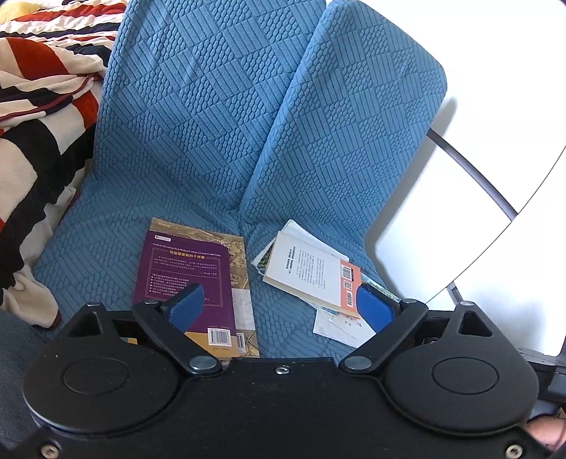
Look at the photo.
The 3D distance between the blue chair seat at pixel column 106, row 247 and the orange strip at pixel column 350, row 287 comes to 47.8 centimeters.
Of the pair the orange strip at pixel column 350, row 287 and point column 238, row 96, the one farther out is the orange strip at pixel column 350, row 287.
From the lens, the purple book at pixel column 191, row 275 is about 40.7 centimeters away.
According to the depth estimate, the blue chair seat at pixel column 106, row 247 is 38.7 centimeters from the camera.
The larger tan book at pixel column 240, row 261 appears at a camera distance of 49.0 centimeters.
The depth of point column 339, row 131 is 51.2 centimeters.
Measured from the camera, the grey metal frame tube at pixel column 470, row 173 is 52.5 centimeters away.
